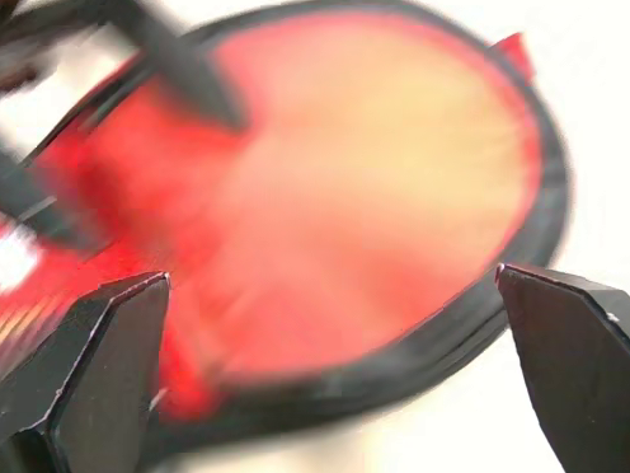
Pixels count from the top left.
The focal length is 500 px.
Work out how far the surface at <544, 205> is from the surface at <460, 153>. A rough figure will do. ~3 cm
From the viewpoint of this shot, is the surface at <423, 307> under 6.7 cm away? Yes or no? no
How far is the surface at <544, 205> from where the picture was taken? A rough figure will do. ~18 cm
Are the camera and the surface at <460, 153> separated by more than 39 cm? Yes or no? no
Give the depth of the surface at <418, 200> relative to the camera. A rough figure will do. ~18 cm
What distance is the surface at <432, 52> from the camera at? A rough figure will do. ~21 cm
